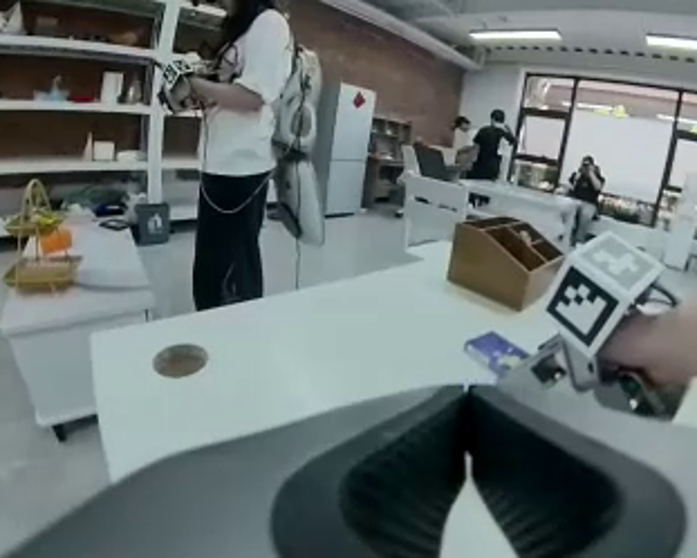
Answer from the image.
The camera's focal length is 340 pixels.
farther object (the point at (229, 272) | the point at (646, 59)): The point at (646, 59).
farthest of the point at (191, 36) and the point at (545, 207): The point at (191, 36).
the point at (379, 216) range from camera: 4.21 metres.
